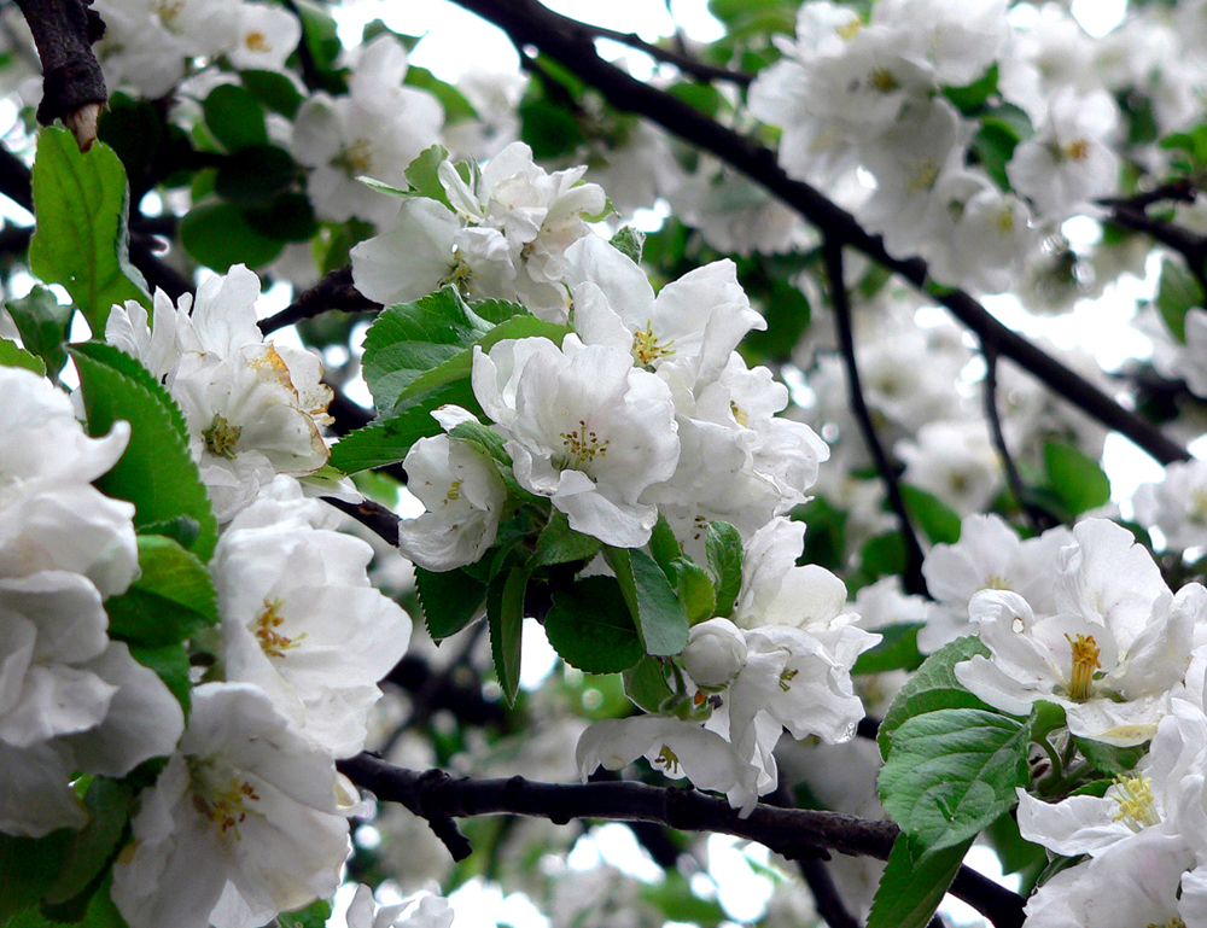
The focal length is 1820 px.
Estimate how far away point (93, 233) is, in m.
0.36
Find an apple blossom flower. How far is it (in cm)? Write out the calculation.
Position in the image: (307, 618)
Edges: (258, 500), (360, 748)
Size in pixels = √((360 - 258)² + (748 - 500)²) = 268 px
Actual size ≈ 4.6 cm
Depth = focal length · actual size / size in pixels = 1820 · 4.6 / 268 = 31.2 cm
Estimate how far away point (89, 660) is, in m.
0.29
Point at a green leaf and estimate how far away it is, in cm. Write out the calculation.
Position in the image: (149, 445)
Edges: (91, 342), (207, 559)
Size in pixels = √((207 - 91)² + (559 - 342)²) = 246 px
Actual size ≈ 4.2 cm
Depth = focal length · actual size / size in pixels = 1820 · 4.2 / 246 = 31.1 cm
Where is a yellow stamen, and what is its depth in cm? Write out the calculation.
Position in the image: (1083, 666)
Edges: (1079, 701), (1085, 635)
Size in pixels = √((1085 - 1079)² + (701 - 635)²) = 66 px
Actual size ≈ 1.4 cm
Depth = focal length · actual size / size in pixels = 1820 · 1.4 / 66 = 38.6 cm
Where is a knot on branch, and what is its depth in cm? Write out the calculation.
Position in the image: (439, 813)
Edges: (421, 774), (461, 859)
Size in pixels = √((461 - 421)² + (859 - 774)²) = 94 px
Actual size ≈ 2.1 cm
Depth = focal length · actual size / size in pixels = 1820 · 2.1 / 94 = 40.7 cm
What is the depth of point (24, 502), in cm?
28.0
